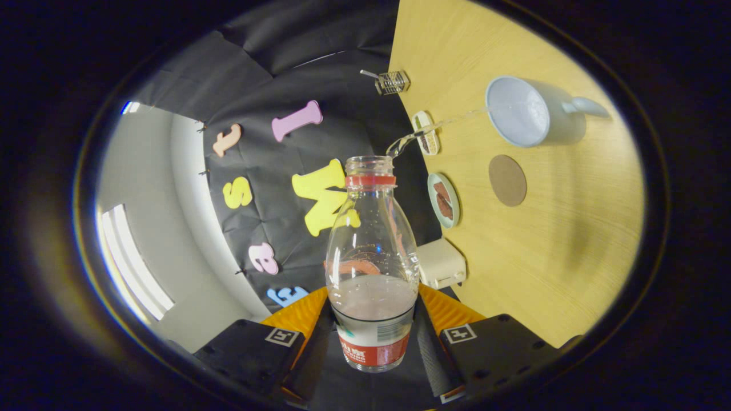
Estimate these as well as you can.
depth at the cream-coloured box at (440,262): 0.565 metres
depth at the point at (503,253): 0.301 metres
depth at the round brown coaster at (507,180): 0.245 metres
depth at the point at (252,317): 0.968 metres
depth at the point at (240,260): 0.909 metres
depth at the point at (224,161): 0.796 metres
